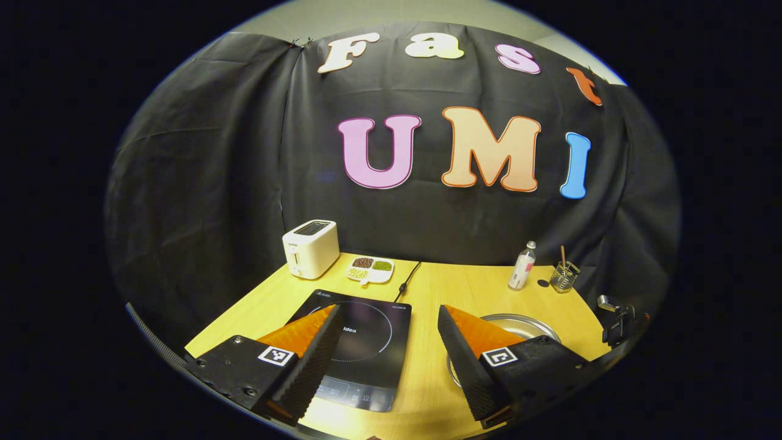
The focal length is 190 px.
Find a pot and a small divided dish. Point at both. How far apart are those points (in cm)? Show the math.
Pot: pixel (518, 322), depth ≈ 31.6 cm
Small divided dish: pixel (370, 270), depth ≈ 64.7 cm
Difference in the image plane ≈ 36.8 cm
Depth difference = 64.7 - 31.6 = 33.1 cm
Total distance = √(difference in the image plane² + depth difference²) = √(36.8² + 33.1²) = 49.5 cm
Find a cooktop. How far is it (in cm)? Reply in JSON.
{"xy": [360, 342], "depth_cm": 31.6}
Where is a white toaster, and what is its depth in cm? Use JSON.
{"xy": [310, 247], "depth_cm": 54.4}
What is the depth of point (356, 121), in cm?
59.5
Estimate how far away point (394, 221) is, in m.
0.70
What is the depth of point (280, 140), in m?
0.67
